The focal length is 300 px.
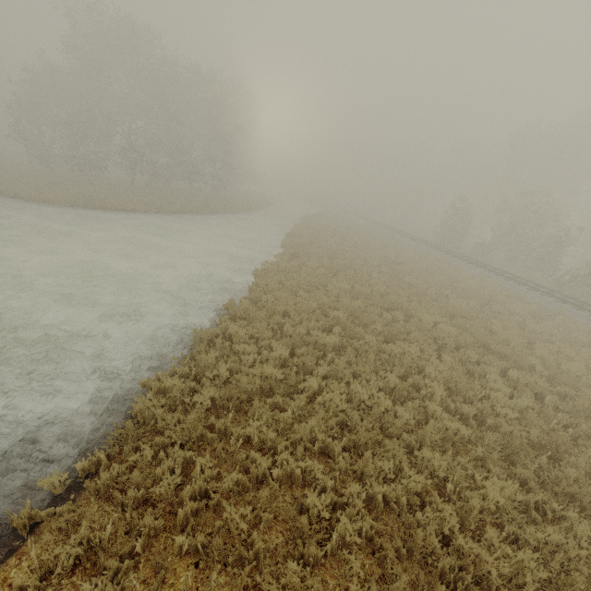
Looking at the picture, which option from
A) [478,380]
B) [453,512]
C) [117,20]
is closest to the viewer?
[453,512]

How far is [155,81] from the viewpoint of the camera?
98.6 ft

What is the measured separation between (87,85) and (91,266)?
3044 centimetres

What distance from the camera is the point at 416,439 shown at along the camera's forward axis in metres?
6.24

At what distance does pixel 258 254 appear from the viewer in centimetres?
1927

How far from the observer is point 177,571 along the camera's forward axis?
12.4 feet

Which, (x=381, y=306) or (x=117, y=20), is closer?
(x=381, y=306)

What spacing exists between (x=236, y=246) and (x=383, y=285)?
34.5ft

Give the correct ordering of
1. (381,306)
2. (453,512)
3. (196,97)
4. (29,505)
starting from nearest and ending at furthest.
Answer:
1. (29,505)
2. (453,512)
3. (381,306)
4. (196,97)

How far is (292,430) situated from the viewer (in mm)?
5918

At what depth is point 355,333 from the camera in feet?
31.7

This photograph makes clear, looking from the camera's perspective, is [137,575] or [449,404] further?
[449,404]

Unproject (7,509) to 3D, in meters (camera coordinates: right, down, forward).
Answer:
(-4.02, 2.99, 4.13)

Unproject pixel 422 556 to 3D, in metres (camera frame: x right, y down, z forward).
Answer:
(1.81, 3.72, 4.22)

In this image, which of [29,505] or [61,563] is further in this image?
[29,505]

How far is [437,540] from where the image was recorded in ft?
14.4

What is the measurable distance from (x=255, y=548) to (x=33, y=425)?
184 inches

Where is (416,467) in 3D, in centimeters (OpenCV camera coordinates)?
(232, 332, 570)

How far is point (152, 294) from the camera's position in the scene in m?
11.6
